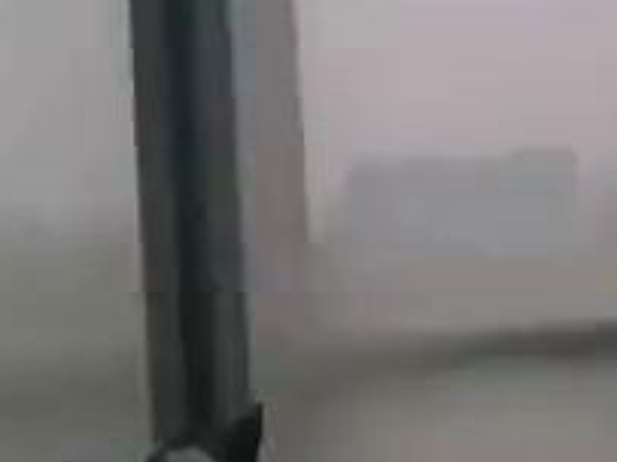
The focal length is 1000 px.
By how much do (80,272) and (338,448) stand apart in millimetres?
305

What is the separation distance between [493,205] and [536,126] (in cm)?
8.2

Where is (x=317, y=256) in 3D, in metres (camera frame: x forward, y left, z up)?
(0.947, -0.011, -0.024)

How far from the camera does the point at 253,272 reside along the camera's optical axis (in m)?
0.963

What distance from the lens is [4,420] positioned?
1.015 m

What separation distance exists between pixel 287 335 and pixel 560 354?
10.17 inches

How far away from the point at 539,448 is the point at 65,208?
1.673 feet

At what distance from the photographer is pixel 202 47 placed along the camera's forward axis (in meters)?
0.969

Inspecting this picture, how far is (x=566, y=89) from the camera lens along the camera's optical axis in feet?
2.898

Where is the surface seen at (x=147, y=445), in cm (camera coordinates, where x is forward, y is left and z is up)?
(99.4, 15.3, -20.7)

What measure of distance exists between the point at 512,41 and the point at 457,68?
56 mm

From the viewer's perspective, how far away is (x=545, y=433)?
2.925 feet

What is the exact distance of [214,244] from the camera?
979mm

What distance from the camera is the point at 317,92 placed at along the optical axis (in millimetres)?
942

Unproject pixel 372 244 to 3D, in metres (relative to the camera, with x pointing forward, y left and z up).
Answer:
(0.934, -0.062, -0.012)

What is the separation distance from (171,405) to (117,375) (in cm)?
6.3

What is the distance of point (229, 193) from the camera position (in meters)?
0.974

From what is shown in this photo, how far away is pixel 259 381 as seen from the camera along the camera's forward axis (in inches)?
37.91
